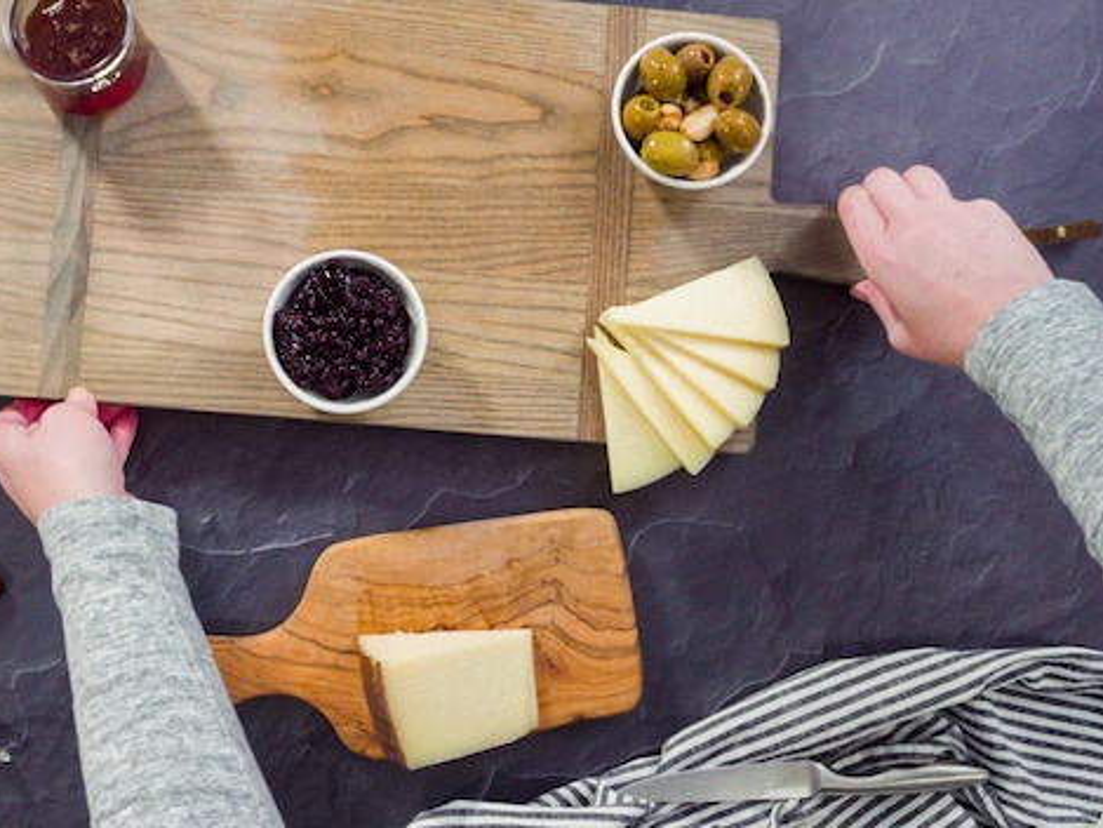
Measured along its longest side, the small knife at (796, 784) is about 20.4 cm.
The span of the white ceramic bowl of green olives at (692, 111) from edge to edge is 9.0 cm.
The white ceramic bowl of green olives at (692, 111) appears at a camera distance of 115.0 cm.
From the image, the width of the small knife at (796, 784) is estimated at 1.8 cm.
